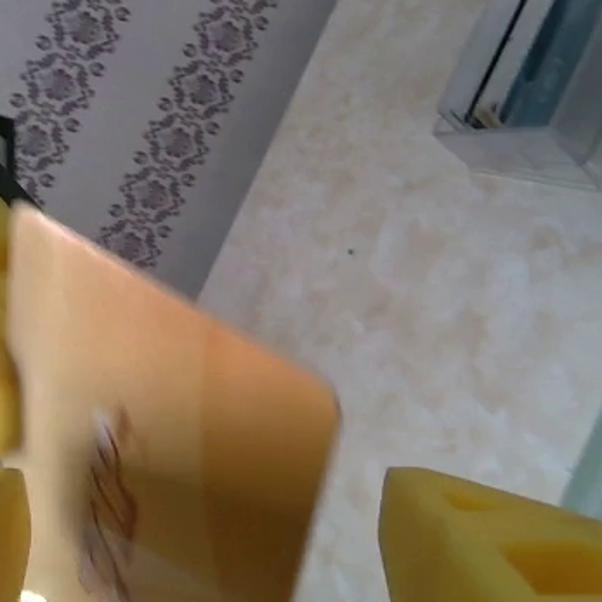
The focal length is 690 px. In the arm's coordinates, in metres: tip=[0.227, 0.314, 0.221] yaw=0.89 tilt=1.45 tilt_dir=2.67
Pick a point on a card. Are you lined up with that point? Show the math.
Card: at (169, 464)
Spot straight below the gripper: (206, 501)
Error right in the picture ≈ 0.014 m, after correcting for the viewing angle (in raw pixels, the point is left of the landing spot)
Error up in the picture ≈ -0.006 m, after correcting for the viewing angle (in raw pixels, the point is above the landing spot)
Picture right, in the arm's axes = (cos(yaw), sin(yaw)) = (cos(0.89), sin(0.89)) = (0.629, 0.777)
Picture up, in the arm's axes = (-sin(yaw), cos(yaw)) = (-0.777, 0.629)
Move = error right · picture right + error up · picture up = 0.014 · (0.629, 0.777) + (-0.006) · (-0.777, 0.629) = (0.013, 0.007) m
Goal = tip + move = (0.227, 0.314) + (0.013, 0.007) = (0.240, 0.321) m
Length of the move = √(0.013² + 0.007²) = 0.015 m
Lined up (within 0.02 m)? 0.015 < 0.02, so yes
